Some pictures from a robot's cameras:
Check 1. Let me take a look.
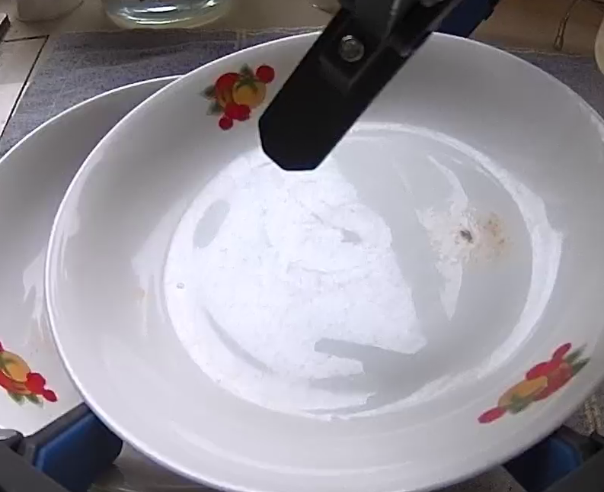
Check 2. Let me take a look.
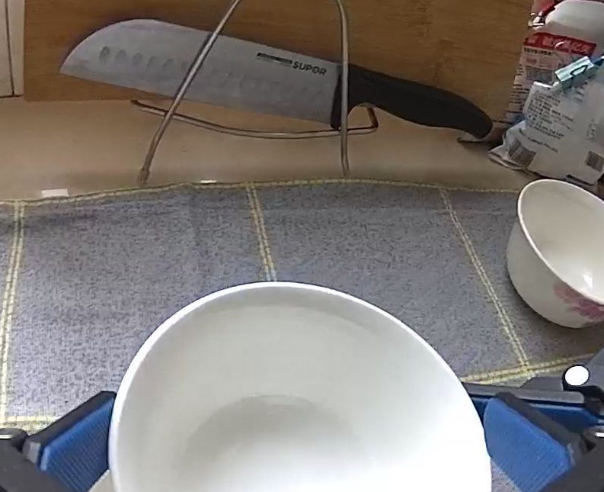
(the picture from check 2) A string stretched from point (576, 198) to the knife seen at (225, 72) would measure 26.4 cm.
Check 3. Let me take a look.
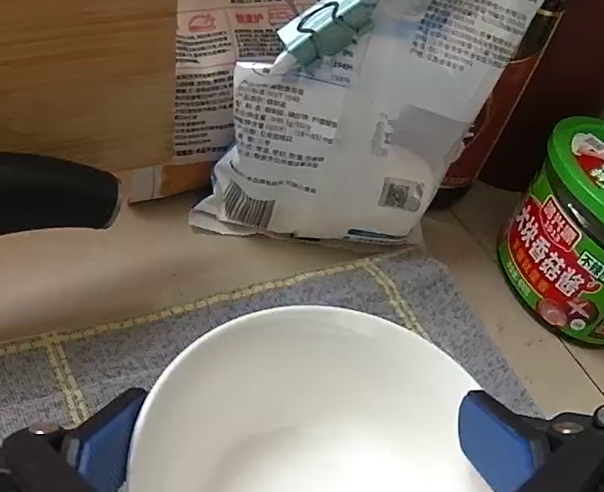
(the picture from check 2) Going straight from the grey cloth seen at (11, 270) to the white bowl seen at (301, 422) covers 21.3 cm.
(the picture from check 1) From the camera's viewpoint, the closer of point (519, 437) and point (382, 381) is point (519, 437).
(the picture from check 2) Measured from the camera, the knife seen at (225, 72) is 33.8 cm away.
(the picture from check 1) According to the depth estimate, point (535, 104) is 17.0 cm from the camera.
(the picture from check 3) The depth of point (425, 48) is 21.5 cm.
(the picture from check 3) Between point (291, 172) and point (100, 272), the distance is 9.0 cm.
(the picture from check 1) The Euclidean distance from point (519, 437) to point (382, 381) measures 5.4 cm.
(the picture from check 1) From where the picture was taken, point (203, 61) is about 31.1 cm away.
